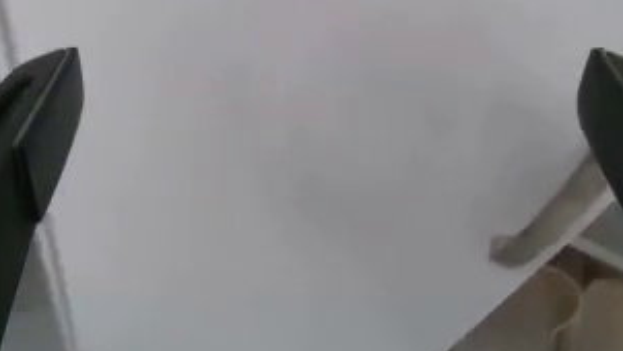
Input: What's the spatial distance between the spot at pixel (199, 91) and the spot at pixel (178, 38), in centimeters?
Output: About 4.0 centimeters.
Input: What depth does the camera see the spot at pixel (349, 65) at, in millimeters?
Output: About 314 millimeters.
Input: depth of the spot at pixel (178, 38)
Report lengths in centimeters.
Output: About 34.2 centimeters.
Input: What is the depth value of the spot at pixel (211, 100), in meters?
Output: About 0.374 meters.
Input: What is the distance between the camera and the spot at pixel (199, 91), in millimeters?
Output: About 374 millimeters.
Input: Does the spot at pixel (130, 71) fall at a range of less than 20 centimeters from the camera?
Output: No.
